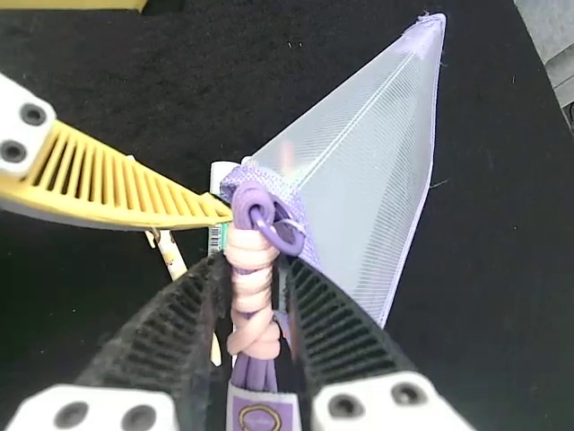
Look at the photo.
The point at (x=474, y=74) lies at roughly 35.3 cm from the camera.
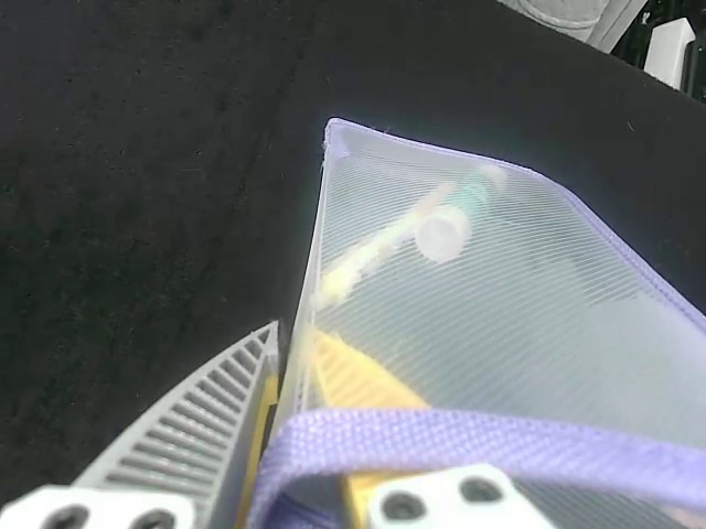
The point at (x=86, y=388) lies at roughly 22.9 cm from the camera.
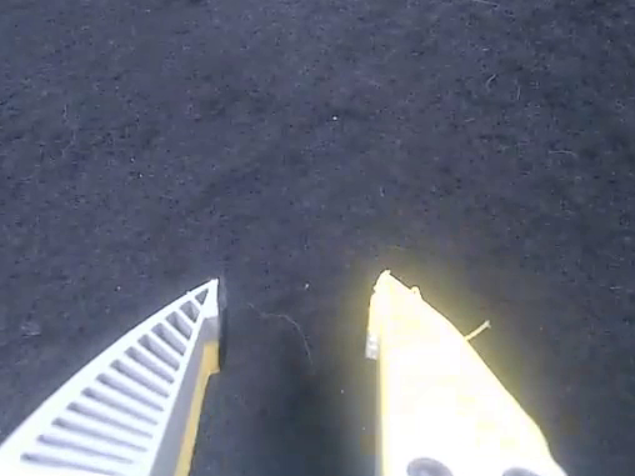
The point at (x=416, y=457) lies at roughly 8.0 cm from the camera.
